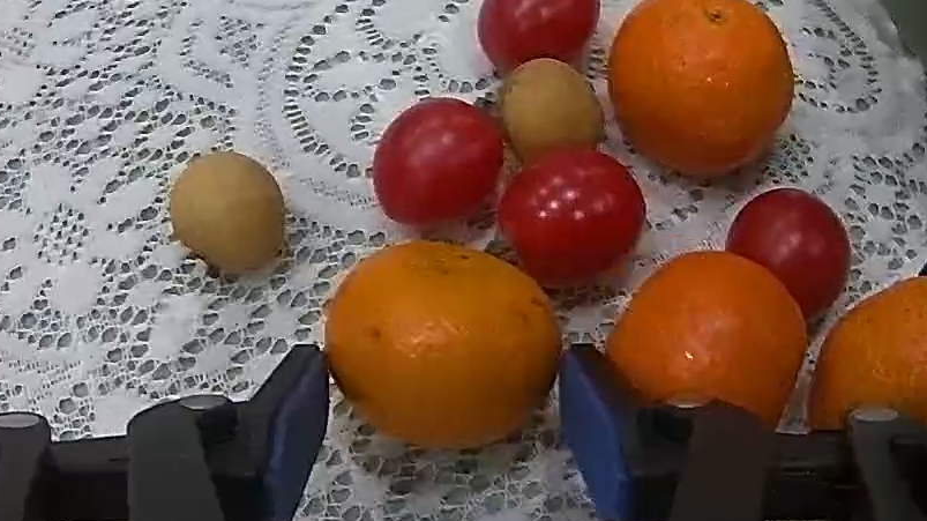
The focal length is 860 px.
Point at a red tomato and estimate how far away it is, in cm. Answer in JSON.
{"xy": [573, 216], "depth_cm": 17.8}
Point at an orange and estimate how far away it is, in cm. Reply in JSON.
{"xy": [438, 336], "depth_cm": 14.2}
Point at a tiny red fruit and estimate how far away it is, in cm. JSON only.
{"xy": [784, 231], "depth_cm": 17.5}
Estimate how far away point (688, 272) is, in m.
0.157
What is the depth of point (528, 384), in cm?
14.7
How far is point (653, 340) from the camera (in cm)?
15.0
